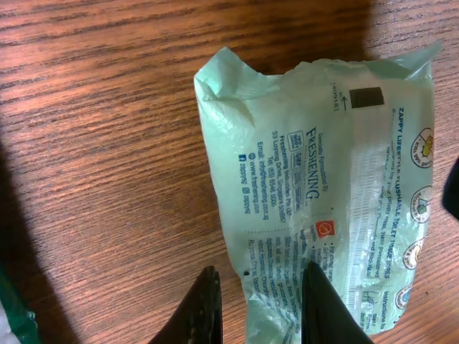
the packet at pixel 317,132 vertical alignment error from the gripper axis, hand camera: 47mm up
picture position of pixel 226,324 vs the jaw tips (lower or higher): lower
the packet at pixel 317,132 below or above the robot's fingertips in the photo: above
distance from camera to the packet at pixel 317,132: 77mm
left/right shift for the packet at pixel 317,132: 13mm to the right
